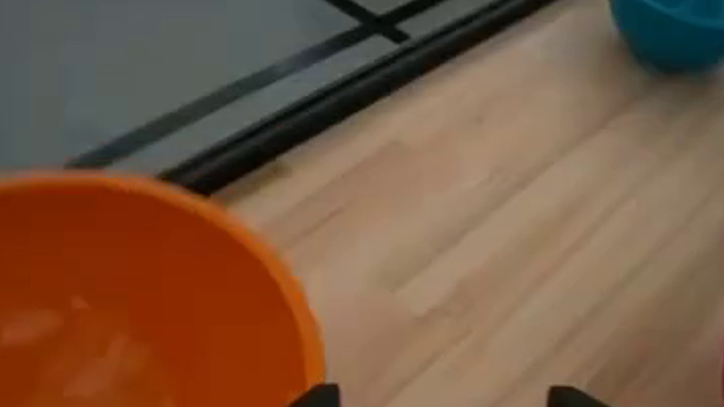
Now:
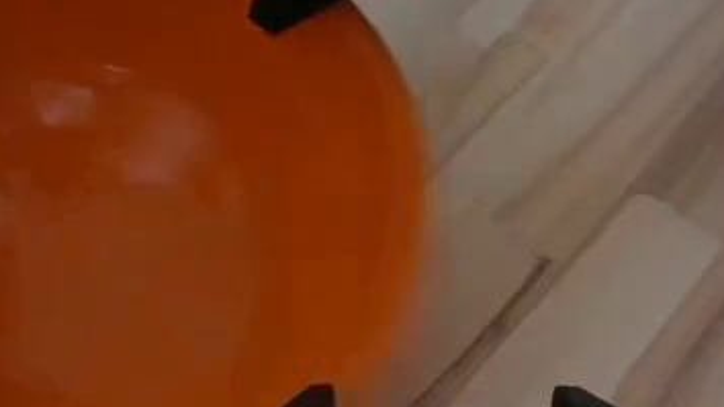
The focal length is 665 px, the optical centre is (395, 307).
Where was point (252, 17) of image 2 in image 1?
moved
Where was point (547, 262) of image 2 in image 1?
out of view
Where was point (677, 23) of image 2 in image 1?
[571, 318]
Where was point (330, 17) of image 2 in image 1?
moved
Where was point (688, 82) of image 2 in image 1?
[578, 367]
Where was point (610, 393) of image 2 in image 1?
out of view
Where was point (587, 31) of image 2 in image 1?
[500, 315]
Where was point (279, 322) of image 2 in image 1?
out of view
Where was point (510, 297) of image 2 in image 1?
out of view
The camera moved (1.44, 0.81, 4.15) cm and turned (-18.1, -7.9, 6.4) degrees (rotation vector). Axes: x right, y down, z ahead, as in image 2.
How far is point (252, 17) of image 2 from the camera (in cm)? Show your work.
Match in image 1: it moved, so can't triangulate
Depth ≈ 21.5 cm
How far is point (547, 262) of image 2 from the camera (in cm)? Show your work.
Match in image 1: out of view, so can't triangulate
Depth ≈ 27.4 cm
